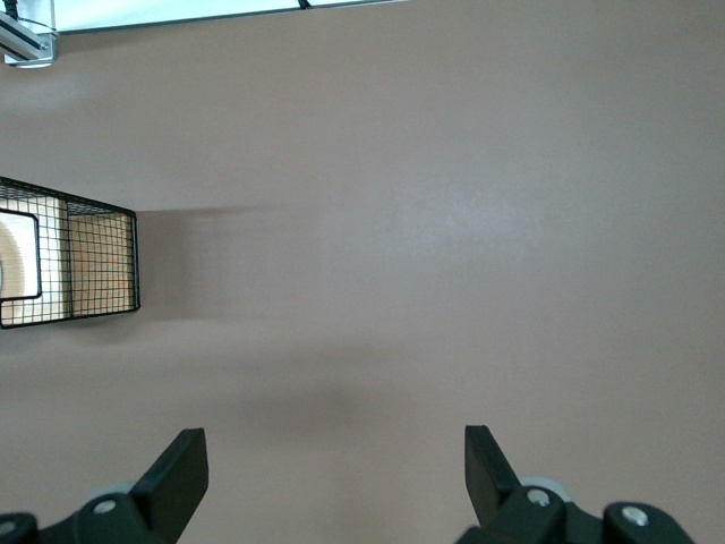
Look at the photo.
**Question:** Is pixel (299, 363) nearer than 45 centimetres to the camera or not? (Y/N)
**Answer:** N.

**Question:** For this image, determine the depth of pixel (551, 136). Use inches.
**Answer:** Roughly 25.4 inches.

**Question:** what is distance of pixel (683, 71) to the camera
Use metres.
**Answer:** Roughly 0.628 metres.

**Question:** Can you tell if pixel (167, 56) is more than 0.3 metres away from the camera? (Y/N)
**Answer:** Y.

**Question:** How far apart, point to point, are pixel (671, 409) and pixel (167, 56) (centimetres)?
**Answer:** Roughly 93.7 centimetres.

